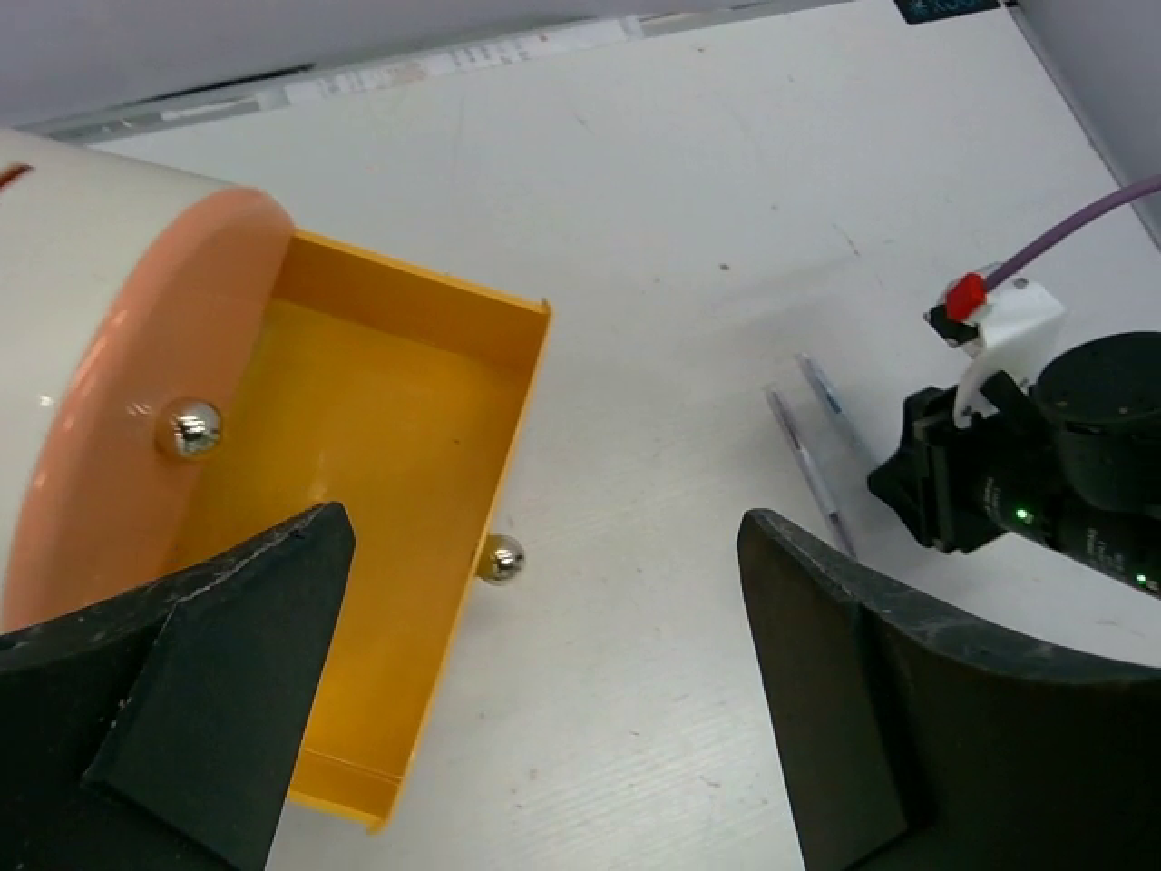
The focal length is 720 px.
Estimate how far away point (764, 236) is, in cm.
55.0
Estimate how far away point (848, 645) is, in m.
0.092
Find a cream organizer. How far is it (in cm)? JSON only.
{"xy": [73, 236], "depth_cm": 21.9}
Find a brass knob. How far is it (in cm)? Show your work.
Position in the image: (503, 561)
Opposite edges: (500, 534), (500, 581)
Size in the image = 581 - 534 = 47 px
Actual size ≈ 2.1 cm
Distance = focal length * actual size / size in the image = 720 * 2.1 / 47 = 32.2 cm
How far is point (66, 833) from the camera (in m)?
0.071
